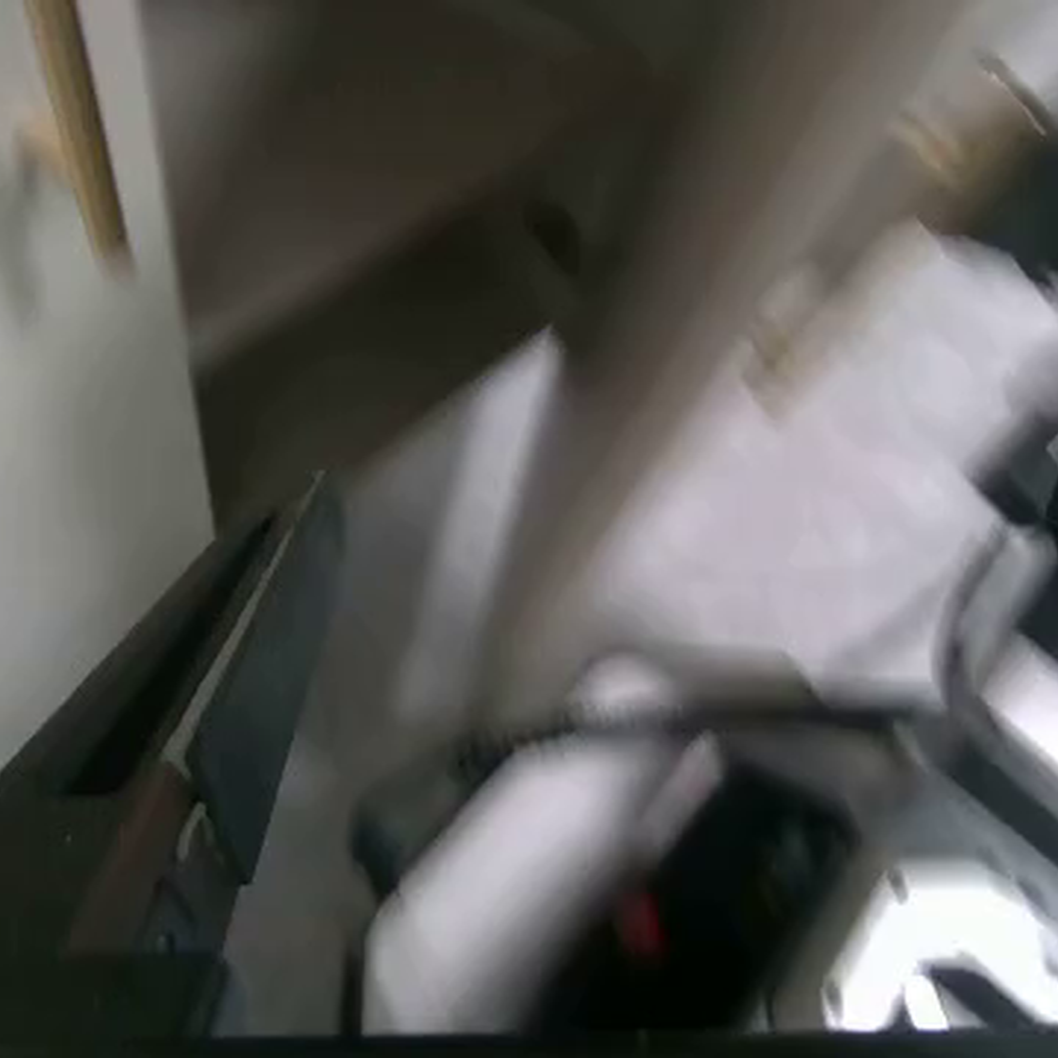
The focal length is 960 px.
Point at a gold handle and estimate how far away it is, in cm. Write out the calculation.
Pixel: (63, 136)
Edges: (25, 142), (100, 126)
Span in pixels = √((100 - 25)² + (142 - 126)²) = 77 px
True span ≈ 1.9 cm
Depth = focal length · true span / span in pixels = 960 · 1.9 / 77 = 23.7 cm
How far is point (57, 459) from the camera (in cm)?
37.7
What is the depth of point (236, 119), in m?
0.503
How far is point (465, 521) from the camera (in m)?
0.914
